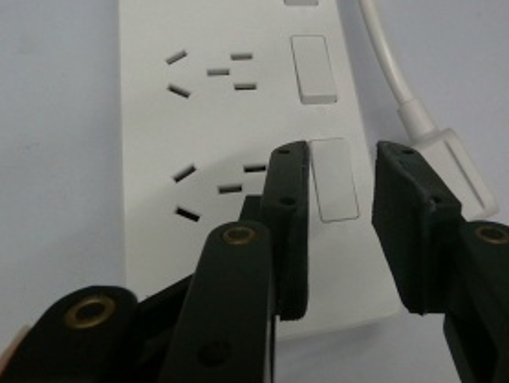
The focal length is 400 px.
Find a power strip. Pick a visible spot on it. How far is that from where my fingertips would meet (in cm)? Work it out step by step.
Where the fingertips would meet: pixel (351, 195), depth ≈ 11.2 cm
Power strip: pixel (238, 85), depth ≈ 14.5 cm
Ahead = object depth - fingertip depth = 14.5 - 11.2 = 3.3 cm
Right of the fingertips ≈ -3.8 cm
Down from the fingertips ≈ -3.8 cm
Total distance = √(ahead² + right² + down²) = √(3.3² + (-3.8)² + (-3.8)²) = 6.3 cm
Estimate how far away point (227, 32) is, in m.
0.15
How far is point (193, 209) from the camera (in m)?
0.13
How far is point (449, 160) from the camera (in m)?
0.14
